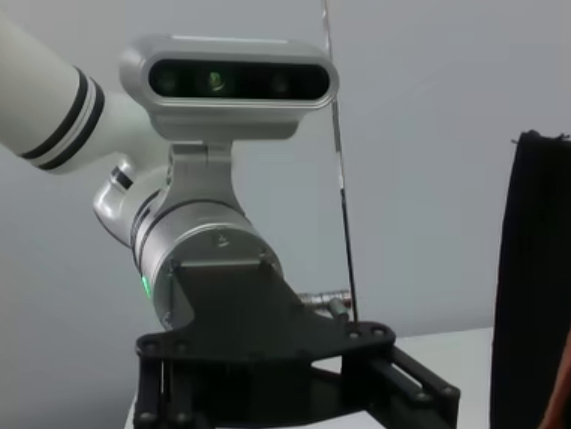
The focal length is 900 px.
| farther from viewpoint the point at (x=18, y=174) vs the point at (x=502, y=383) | the point at (x=18, y=174) |
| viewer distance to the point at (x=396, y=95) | 78 centimeters |
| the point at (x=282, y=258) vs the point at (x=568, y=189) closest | the point at (x=568, y=189) |
